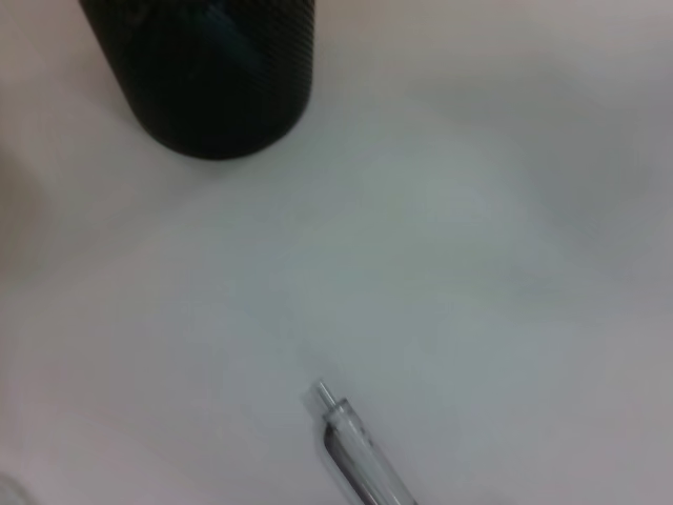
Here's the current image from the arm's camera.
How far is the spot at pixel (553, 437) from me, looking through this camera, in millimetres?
234 millimetres.

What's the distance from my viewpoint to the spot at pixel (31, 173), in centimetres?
25.7 centimetres.

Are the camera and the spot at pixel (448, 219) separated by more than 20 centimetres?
Yes.

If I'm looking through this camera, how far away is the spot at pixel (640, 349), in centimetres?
24.6 centimetres.

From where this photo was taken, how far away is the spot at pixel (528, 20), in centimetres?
28.9 centimetres.

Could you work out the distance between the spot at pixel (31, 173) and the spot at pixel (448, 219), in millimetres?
167 millimetres.

